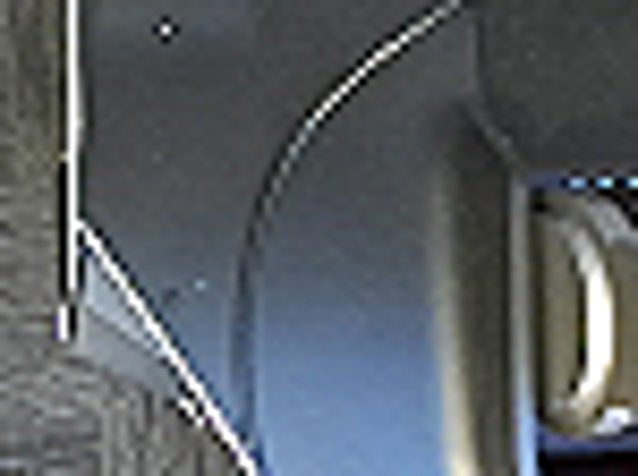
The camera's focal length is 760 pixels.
[request] Which is farther from the spot the photo was taken from, point (319, 216) or point (591, 106)?
[reply] Point (591, 106).
[request] Point (199, 454) — depth?
[reply] 0.727 m.
[request] Let me know the depth of point (12, 199).
[reply] 0.677 m.
[request] Would you say point (446, 378) sits under 0.2 m away from the camera? Return a boolean.
[reply] False
